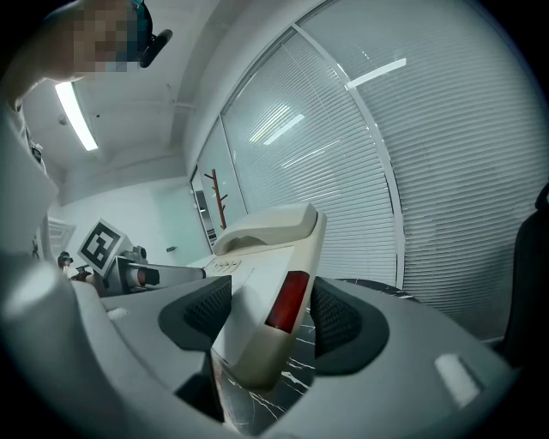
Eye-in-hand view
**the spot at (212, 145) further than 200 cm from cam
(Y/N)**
N

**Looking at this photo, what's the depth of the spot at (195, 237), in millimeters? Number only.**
2789

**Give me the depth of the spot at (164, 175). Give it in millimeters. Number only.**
2440

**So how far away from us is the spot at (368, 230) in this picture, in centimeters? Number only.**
57.0

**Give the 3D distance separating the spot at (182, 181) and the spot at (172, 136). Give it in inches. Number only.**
45.2

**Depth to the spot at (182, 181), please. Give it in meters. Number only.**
2.718

